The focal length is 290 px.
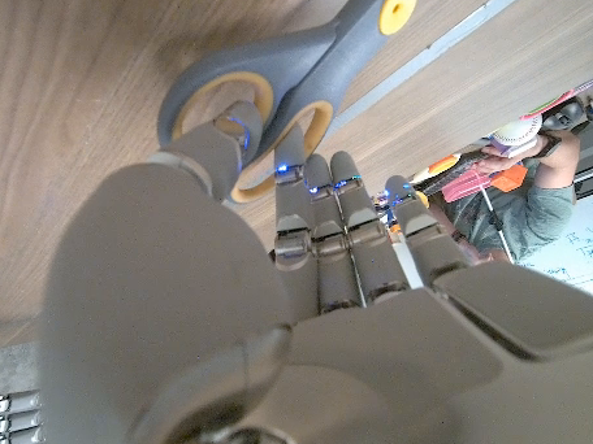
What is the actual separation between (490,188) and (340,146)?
4.047 ft

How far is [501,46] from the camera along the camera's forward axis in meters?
0.240

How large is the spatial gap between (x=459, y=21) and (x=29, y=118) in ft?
0.807

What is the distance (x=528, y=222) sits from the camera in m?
1.201

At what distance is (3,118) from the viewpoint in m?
0.122

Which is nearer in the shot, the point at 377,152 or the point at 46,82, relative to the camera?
the point at 46,82

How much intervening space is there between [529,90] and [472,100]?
80 mm

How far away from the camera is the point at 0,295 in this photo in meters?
0.293

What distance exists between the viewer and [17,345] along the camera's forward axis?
21.55 inches

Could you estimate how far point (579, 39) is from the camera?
0.916ft

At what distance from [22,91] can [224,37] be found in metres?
0.092

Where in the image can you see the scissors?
(276, 78)

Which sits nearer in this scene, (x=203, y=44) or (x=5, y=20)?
(x=5, y=20)

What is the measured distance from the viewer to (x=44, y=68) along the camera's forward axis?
112mm

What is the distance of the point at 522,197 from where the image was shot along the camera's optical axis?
4.001 ft

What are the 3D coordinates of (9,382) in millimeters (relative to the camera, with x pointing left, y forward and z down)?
(596, 521, 307)

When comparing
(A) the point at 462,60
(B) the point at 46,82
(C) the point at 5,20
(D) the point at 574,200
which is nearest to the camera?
(C) the point at 5,20

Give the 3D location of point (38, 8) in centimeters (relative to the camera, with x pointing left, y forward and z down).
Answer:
(9.1, 9.5, -7.0)
